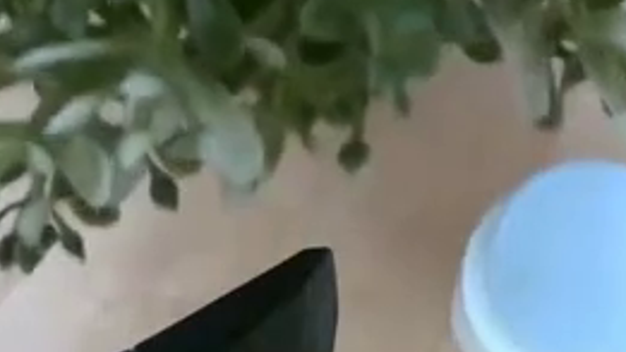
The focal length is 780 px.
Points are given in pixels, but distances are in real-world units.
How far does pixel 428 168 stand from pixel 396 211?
1.4 cm

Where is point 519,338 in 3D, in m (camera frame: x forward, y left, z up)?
(0.124, -0.033, -0.027)

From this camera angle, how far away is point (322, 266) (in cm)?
10.3

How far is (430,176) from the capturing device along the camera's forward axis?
20.2 cm

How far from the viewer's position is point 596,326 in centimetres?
12.1

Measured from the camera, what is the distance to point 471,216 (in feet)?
0.65

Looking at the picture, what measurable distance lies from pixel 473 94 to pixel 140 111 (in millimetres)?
147

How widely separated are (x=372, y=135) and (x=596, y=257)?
93 mm

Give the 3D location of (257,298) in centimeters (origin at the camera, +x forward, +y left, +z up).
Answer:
(9.3, 0.6, -1.4)

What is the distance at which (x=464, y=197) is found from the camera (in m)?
0.20

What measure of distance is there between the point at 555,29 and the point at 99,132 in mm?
42

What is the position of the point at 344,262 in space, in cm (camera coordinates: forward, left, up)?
(19.9, -0.9, -2.1)

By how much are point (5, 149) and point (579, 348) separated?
0.285 ft

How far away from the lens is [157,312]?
202 mm

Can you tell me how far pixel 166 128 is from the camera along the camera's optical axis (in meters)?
0.07

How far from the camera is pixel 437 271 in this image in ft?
0.64

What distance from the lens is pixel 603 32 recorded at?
0.07m
